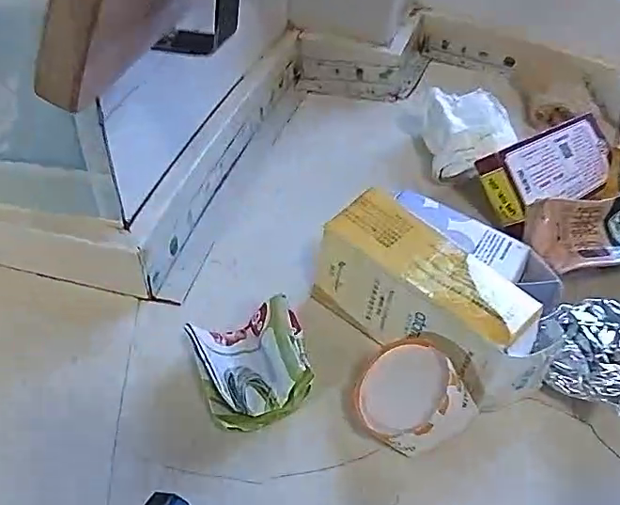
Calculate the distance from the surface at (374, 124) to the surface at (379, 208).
approximately 16.1 cm
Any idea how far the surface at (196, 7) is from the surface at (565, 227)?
approximately 24.0 cm
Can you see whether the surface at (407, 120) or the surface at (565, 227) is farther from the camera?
the surface at (407, 120)
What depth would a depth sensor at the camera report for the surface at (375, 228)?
approximately 30.4 cm
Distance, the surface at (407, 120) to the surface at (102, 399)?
approximately 31.1 cm
